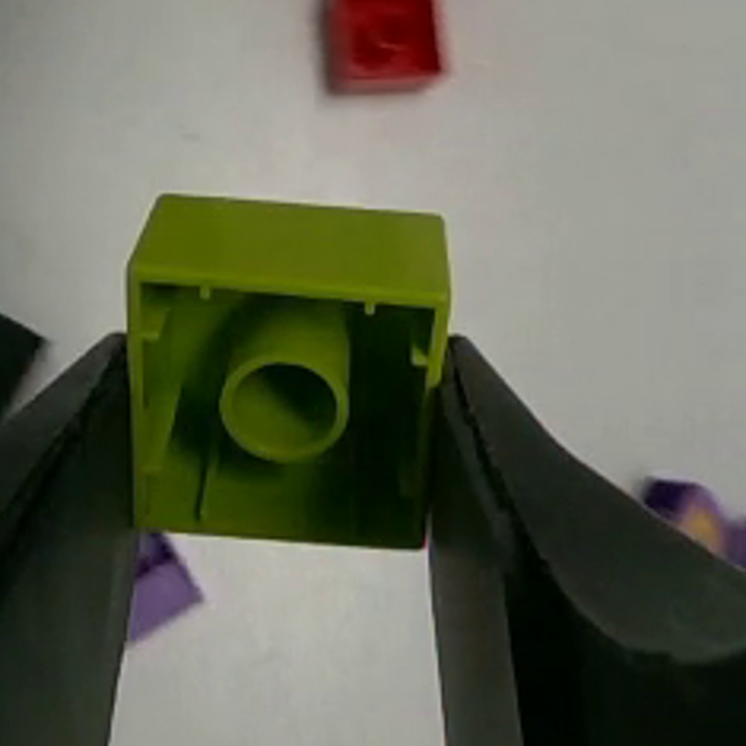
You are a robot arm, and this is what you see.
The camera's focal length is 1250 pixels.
**Question:** Planning a pinch grasp on the lime green brick at (x=287, y=322): how wide is it? In inches, please.
**Answer:** 1.2 inches.

**Question:** For the lime green brick at (x=287, y=322) and the purple lego at (x=166, y=592), which is farther from the camera?
**Answer:** The purple lego.

